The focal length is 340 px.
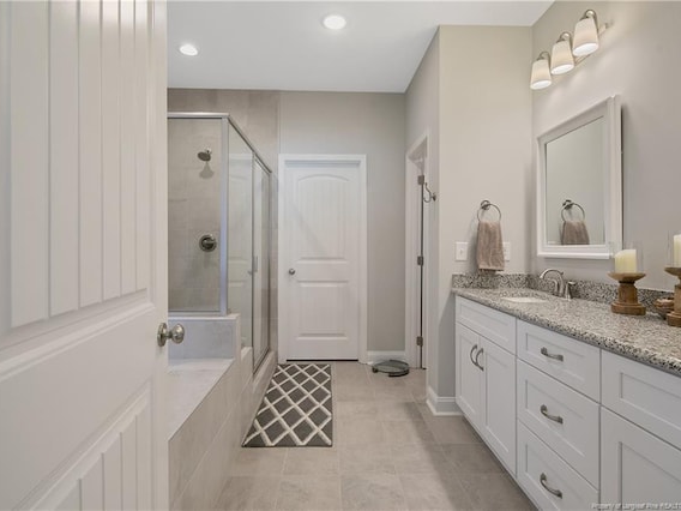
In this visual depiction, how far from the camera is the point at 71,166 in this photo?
0.54 meters

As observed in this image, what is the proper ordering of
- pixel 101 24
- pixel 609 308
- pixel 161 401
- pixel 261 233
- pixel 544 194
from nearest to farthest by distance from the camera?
pixel 101 24, pixel 161 401, pixel 609 308, pixel 544 194, pixel 261 233

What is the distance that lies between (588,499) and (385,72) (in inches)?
117

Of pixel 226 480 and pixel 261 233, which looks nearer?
pixel 226 480

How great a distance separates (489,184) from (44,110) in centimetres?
231

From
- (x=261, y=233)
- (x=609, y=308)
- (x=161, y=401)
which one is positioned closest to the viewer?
(x=161, y=401)

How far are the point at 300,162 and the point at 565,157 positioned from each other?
2194 millimetres

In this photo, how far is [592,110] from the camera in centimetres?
178

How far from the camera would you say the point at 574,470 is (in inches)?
44.7

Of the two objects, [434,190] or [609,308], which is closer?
[609,308]

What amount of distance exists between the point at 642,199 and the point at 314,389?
2329mm

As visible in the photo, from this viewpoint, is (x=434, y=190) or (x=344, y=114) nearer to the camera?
(x=434, y=190)

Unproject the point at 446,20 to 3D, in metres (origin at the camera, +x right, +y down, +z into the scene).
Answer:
(0.69, -1.53, 2.25)

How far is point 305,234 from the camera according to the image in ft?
11.1

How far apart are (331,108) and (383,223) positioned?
1.21m

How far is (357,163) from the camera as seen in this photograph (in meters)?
3.35

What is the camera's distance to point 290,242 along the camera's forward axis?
3.38m

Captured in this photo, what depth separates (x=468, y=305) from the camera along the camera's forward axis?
6.67 ft

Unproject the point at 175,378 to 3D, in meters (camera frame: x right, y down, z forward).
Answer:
(-0.77, 0.57, 1.60)

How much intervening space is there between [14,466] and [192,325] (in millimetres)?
1538

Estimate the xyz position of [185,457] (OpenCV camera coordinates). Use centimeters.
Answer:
(-55, 72, 121)

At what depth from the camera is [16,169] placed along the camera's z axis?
0.44m

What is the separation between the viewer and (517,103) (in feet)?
7.56
